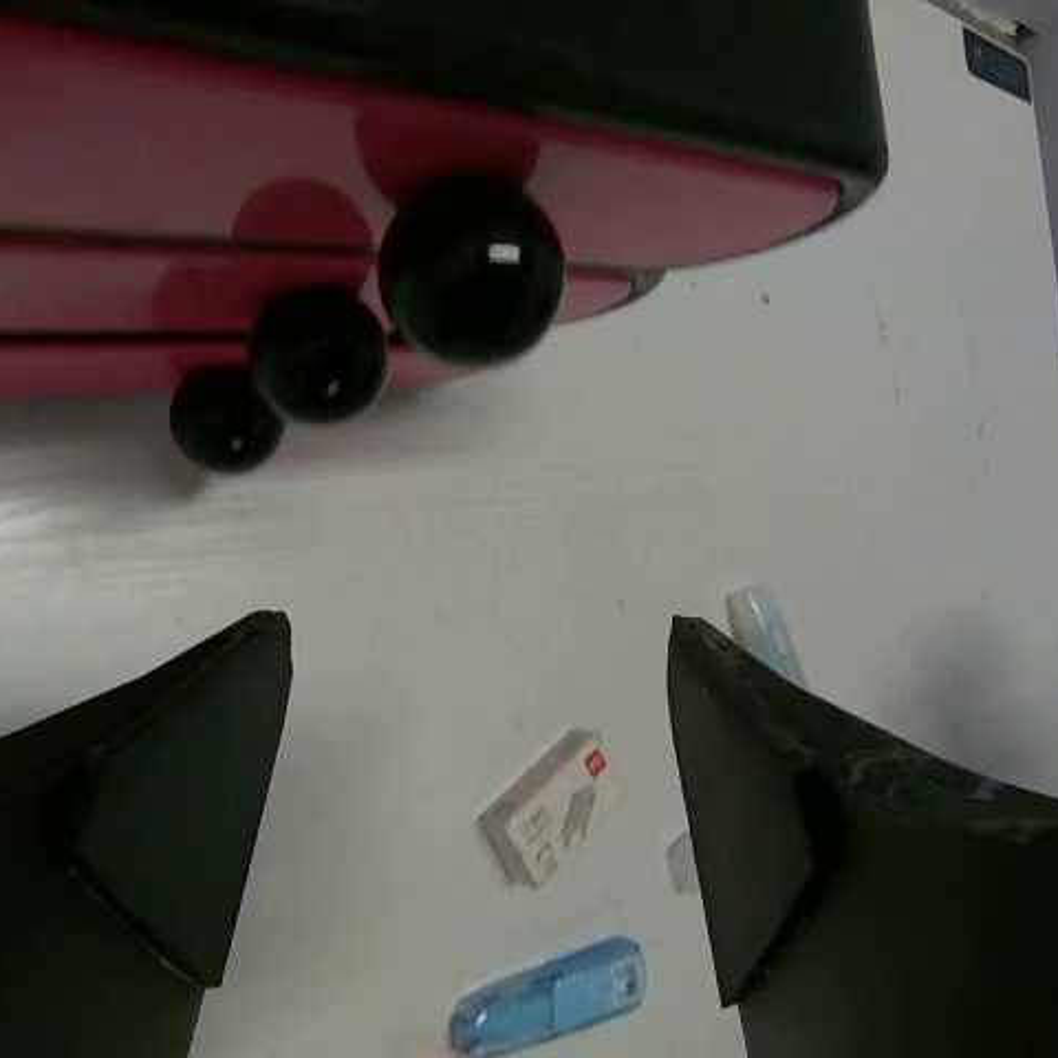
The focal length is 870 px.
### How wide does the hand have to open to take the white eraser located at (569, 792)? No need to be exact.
0.03 metres

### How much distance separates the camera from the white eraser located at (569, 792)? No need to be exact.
0.32 metres

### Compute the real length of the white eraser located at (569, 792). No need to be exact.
0.06 metres

